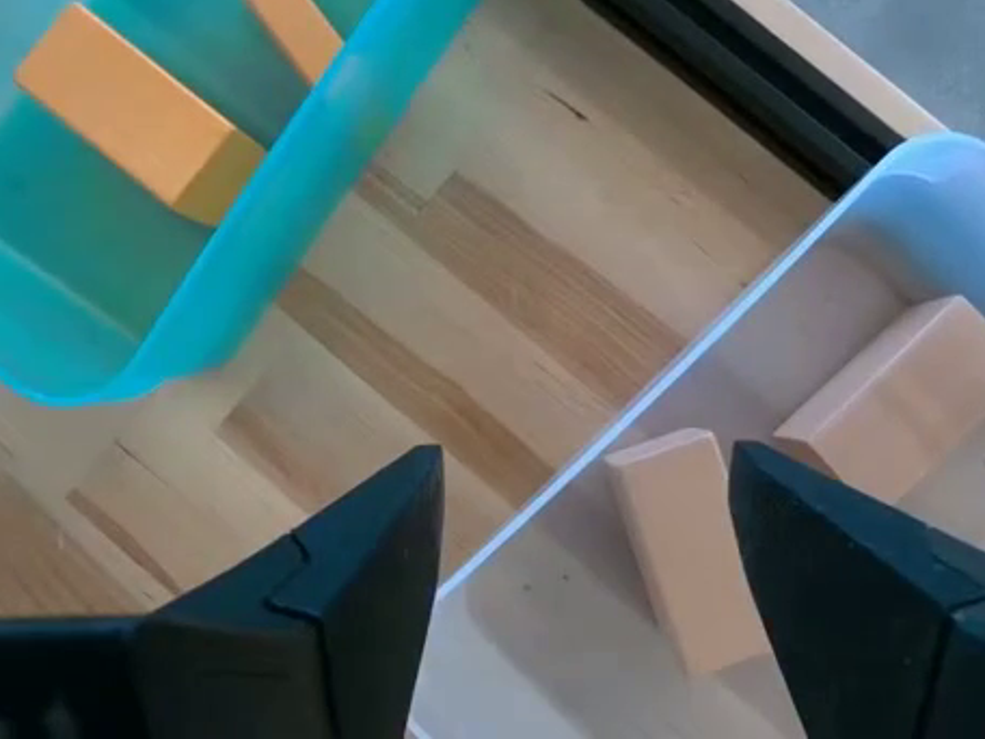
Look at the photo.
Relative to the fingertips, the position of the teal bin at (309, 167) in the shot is higher.
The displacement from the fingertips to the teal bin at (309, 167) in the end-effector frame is 6.8 centimeters left, 3.7 centimeters up and 9.1 centimeters forward.
